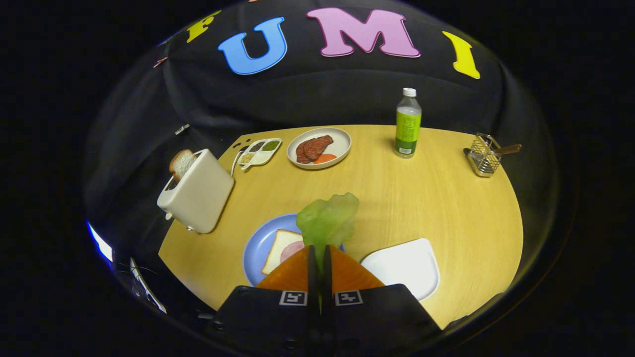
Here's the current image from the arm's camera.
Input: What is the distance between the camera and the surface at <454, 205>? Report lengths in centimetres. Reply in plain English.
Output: From where the picture was taken, the surface at <454, 205> is about 28.1 centimetres away.
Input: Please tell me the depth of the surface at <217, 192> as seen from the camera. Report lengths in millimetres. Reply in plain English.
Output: The depth of the surface at <217, 192> is 385 millimetres.
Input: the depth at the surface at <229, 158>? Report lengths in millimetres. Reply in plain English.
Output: The camera is separated from the surface at <229, 158> by 613 millimetres.
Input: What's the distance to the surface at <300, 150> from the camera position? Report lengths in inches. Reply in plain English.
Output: From where the picture was taken, the surface at <300, 150> is about 19.6 inches away.
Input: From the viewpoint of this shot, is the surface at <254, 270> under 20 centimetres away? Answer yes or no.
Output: No.
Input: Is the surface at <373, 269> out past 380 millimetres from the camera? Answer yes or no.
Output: No.
